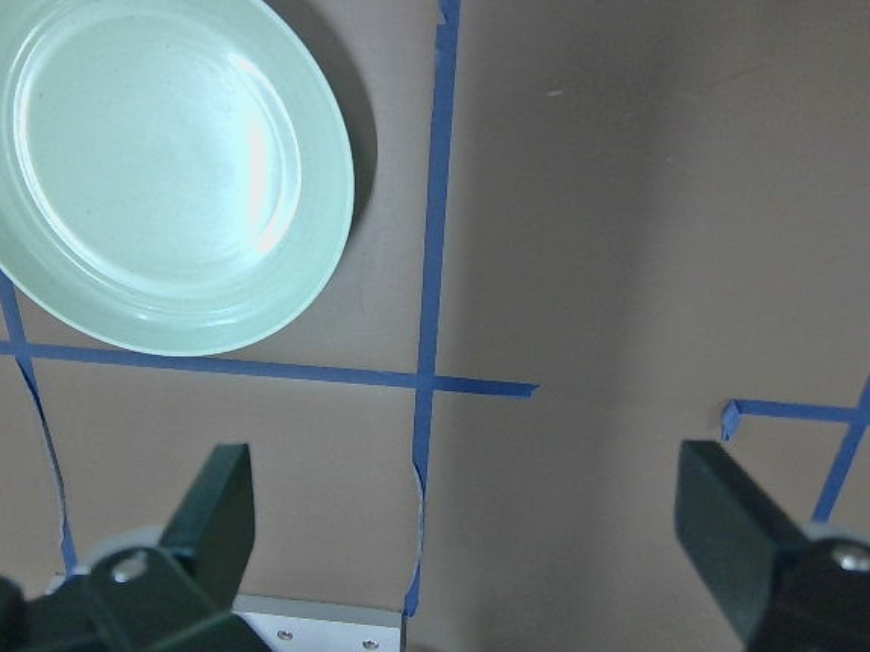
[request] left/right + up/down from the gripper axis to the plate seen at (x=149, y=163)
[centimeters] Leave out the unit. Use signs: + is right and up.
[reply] [-14.6, 5.8]
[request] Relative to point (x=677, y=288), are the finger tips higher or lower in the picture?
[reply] lower
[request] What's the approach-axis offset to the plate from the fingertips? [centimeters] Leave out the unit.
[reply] 20.4
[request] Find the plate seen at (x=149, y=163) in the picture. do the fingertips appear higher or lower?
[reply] lower
